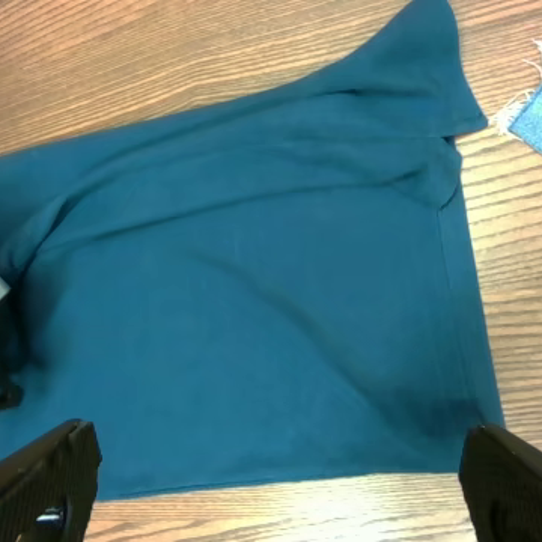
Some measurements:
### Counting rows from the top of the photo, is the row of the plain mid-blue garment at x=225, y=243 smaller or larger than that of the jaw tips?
smaller

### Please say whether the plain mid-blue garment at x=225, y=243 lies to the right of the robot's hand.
no

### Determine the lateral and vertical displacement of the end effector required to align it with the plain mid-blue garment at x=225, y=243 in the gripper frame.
1.9 inches to the left / 3.4 inches down

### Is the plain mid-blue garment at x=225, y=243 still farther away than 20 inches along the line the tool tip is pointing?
no

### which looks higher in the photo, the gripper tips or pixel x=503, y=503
the gripper tips

